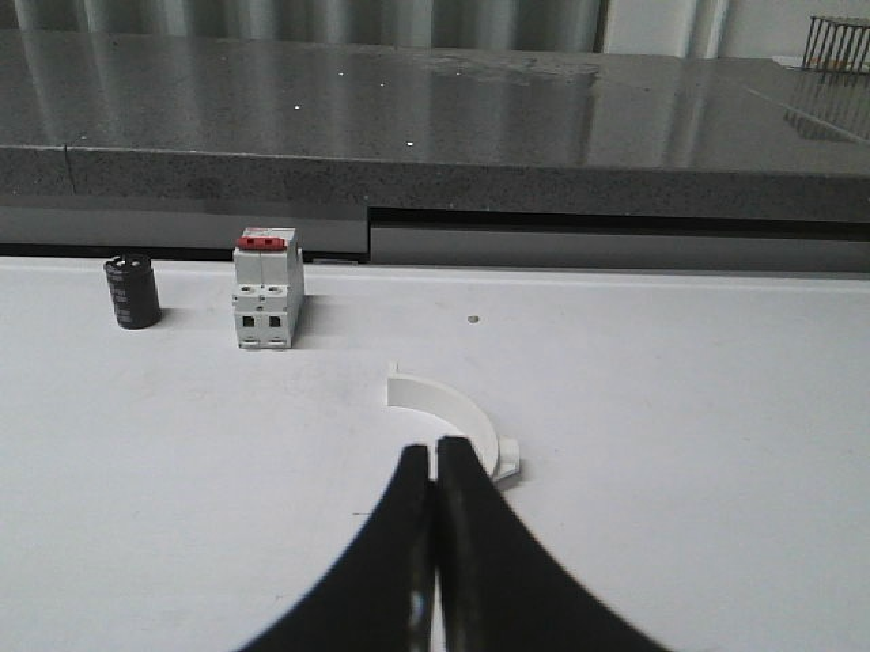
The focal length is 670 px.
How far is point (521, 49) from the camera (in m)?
1.058
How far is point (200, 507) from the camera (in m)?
0.336
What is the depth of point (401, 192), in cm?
53.6
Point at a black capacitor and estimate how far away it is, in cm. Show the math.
Position in the image: (128, 270)
Edge pixels: (124, 254), (142, 328)
Size in pixels = sqrt((142 - 124)**2 + (328 - 254)**2) = 76 px
True size ~ 5.3 cm
Depth = focal length * true size / size in pixels = 670 * 5.3 / 76 = 46.7 cm
